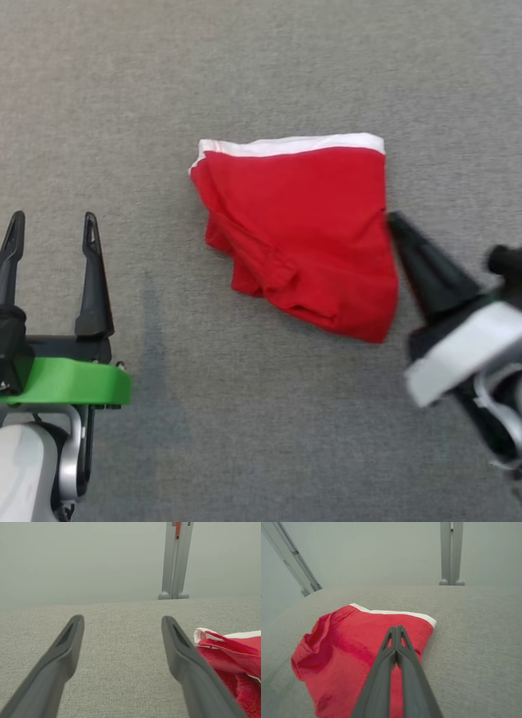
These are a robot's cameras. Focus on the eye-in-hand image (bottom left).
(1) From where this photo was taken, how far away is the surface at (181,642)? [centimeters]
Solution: 9 centimeters
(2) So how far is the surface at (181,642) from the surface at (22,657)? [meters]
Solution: 0.24 meters
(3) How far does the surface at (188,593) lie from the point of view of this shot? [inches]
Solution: 28 inches
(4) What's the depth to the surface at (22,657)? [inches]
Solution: 10 inches
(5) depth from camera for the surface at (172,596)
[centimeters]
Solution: 72 centimeters
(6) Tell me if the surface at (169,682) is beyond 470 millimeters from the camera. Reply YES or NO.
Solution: NO
